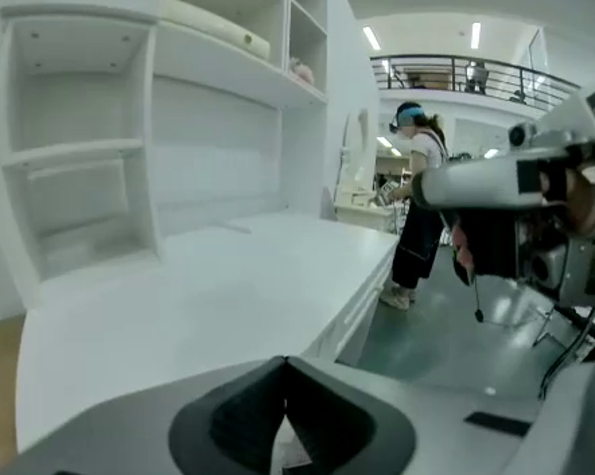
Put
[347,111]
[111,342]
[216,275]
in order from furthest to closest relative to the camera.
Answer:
[347,111] → [216,275] → [111,342]

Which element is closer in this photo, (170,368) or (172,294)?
(170,368)

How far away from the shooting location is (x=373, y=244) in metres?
0.621

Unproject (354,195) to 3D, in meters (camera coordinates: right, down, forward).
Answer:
(0.441, -0.324, 1.545)

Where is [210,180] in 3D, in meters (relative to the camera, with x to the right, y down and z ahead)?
(-0.311, -0.210, 0.690)

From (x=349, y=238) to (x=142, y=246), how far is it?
2.001ft

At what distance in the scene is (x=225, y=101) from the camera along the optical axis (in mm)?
654

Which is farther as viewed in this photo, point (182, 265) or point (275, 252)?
point (275, 252)

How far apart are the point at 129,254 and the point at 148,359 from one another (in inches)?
13.80

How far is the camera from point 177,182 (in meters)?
0.585

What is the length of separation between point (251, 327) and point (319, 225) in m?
0.594

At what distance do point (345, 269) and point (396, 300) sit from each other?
1319 millimetres

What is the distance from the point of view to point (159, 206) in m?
0.552

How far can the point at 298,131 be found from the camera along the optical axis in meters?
0.873

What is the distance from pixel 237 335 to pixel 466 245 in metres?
0.246

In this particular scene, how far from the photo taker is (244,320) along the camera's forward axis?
9.72 inches

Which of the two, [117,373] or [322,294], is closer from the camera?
[117,373]

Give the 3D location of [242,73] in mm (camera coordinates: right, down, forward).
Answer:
(-153, -498, 514)

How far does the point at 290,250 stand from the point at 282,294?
19.7cm

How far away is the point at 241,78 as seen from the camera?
1.813 ft

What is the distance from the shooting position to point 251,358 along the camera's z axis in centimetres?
19.0

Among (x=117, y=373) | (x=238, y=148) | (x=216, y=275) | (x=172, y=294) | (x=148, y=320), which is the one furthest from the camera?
(x=238, y=148)

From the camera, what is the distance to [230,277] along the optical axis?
1.157ft
